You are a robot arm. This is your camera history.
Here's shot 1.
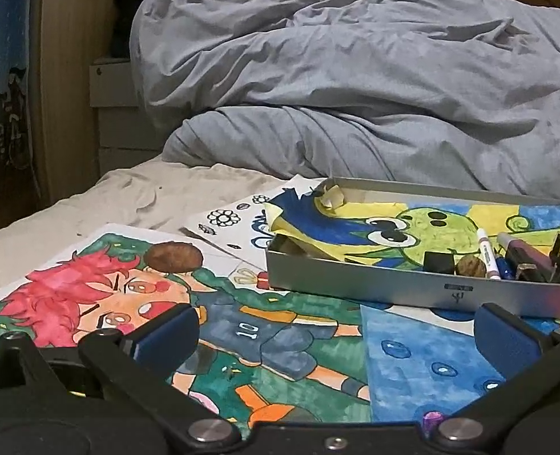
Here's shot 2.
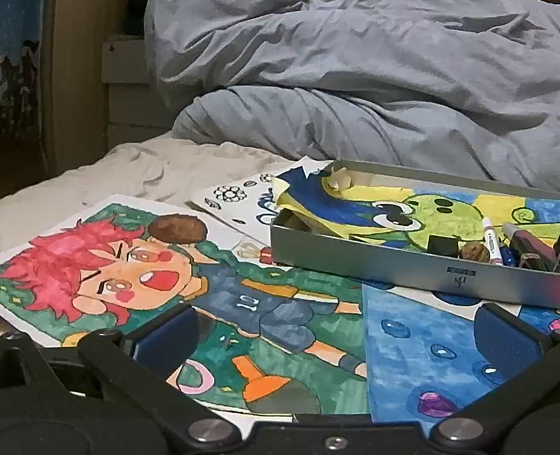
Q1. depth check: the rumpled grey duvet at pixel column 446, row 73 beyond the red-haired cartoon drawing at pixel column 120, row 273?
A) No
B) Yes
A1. B

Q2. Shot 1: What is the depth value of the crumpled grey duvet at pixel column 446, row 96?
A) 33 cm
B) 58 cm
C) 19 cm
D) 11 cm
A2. B

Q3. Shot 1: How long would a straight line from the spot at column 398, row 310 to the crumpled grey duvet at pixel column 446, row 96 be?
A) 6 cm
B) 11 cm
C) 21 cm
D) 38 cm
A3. D

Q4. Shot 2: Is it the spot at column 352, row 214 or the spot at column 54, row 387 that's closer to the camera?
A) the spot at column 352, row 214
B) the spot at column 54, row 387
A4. B

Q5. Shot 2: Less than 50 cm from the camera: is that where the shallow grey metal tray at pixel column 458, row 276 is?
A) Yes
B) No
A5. A

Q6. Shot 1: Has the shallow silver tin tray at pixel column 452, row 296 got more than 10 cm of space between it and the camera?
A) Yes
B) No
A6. A

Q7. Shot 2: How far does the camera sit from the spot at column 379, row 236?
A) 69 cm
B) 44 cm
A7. B

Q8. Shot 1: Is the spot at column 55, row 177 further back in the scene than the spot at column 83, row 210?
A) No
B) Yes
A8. B

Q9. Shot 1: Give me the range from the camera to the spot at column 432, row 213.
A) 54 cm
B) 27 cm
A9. A

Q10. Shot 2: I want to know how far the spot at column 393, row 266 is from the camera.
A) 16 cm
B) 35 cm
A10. B

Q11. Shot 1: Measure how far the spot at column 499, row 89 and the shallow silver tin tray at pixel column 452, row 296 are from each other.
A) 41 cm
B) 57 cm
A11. A

